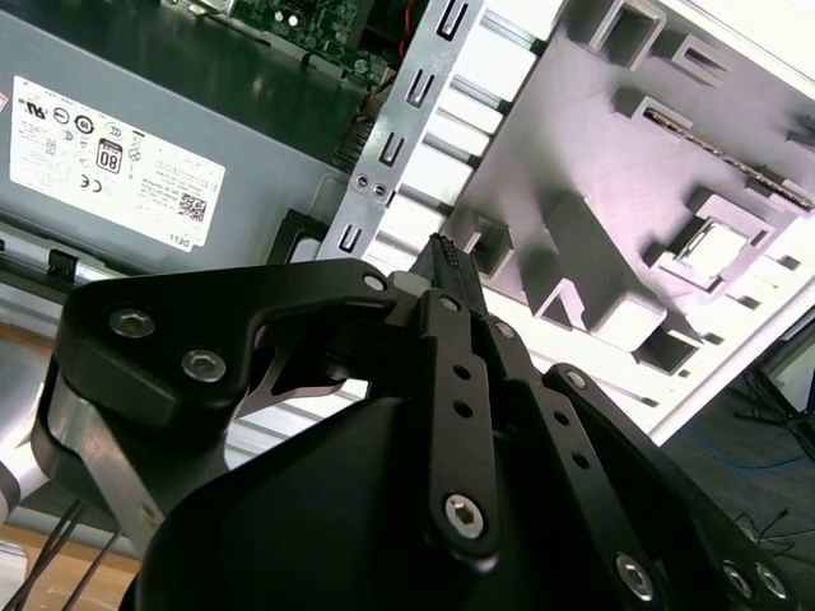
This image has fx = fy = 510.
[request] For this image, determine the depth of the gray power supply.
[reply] Approximately 187 mm
